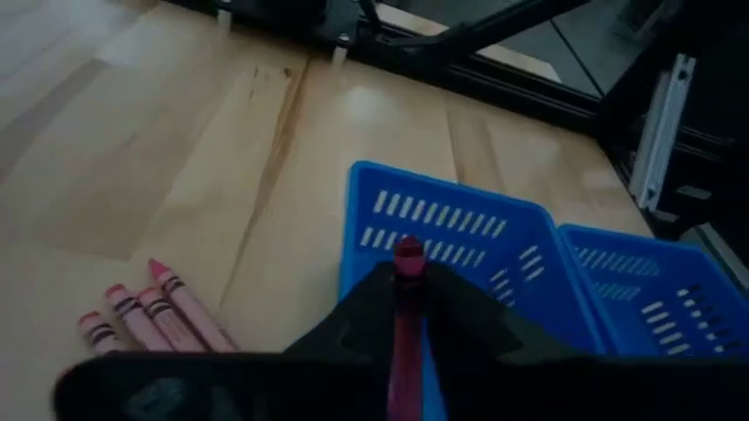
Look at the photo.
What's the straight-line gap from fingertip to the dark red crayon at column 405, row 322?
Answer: approximately 15 mm
